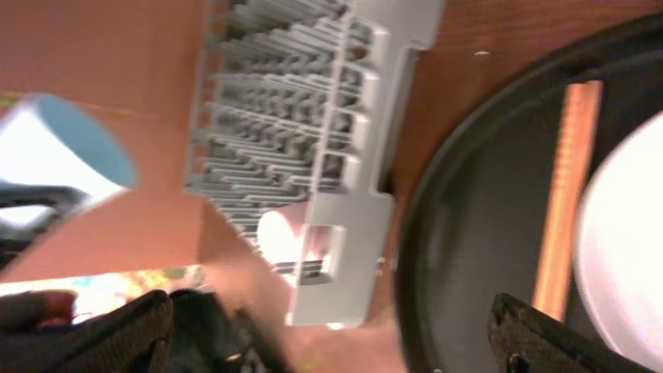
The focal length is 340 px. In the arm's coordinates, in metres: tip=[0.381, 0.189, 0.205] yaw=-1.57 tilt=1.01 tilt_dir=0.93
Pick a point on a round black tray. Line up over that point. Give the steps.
Round black tray: at (474, 217)
Going straight down, the gripper lands at: (579, 260)
Offset right in the image: about -0.073 m
Offset up in the image: about 0.029 m
Image right, in the arm's axes = (cos(yaw), sin(yaw)) = (cos(-1.57), sin(-1.57)) = (0.001, -1.000)
Image up, in the arm's axes = (-sin(yaw), cos(yaw)) = (1.000, 0.001)
Move = offset right * image right + offset up * image up = -0.073 * (0.001, -1.000) + 0.029 * (1.000, 0.001) = (0.029, 0.073) m
Target = tip + move = (0.381, 0.189) + (0.029, 0.073) = (0.410, 0.262) m
Length of the move = sqrt(0.029^2 + 0.073^2) = 0.079 m
Lined up before moving (within 0.02 m)? 0.079 >= 0.02, so no
